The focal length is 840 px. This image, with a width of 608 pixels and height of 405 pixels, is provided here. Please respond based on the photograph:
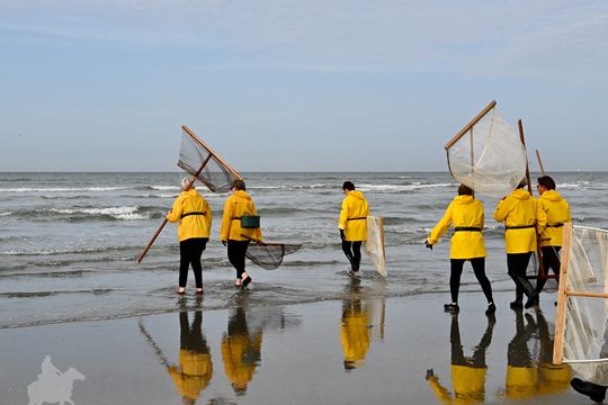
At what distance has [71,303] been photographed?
36.1ft

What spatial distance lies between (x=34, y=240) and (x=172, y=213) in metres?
12.0

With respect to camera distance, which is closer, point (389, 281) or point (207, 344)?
point (207, 344)

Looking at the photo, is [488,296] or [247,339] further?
[488,296]

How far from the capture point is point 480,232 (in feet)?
31.5

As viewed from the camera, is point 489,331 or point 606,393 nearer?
point 606,393

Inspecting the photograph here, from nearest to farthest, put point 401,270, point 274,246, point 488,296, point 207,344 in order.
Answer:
point 207,344, point 488,296, point 274,246, point 401,270

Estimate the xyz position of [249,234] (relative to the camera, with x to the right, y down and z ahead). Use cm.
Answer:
(-78, 46, 1201)

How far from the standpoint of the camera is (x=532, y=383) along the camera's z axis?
6545 mm

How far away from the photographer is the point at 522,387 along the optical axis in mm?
6385

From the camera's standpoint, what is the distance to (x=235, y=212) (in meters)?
11.9

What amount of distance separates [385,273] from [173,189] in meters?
46.5

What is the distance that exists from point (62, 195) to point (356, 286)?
39780 mm

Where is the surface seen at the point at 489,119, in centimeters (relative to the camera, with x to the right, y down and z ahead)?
(205, -92, 921)

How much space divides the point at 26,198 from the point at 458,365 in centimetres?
4114

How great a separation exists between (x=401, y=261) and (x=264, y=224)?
1261 cm

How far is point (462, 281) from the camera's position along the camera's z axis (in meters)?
13.2

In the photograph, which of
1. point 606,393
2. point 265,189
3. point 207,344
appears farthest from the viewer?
point 265,189

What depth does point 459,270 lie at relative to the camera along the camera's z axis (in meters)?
9.75

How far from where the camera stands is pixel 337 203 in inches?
1637

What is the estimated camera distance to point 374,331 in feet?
28.8

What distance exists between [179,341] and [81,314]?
2.25 meters

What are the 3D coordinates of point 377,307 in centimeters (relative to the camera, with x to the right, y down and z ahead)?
(92, 131, 1041)
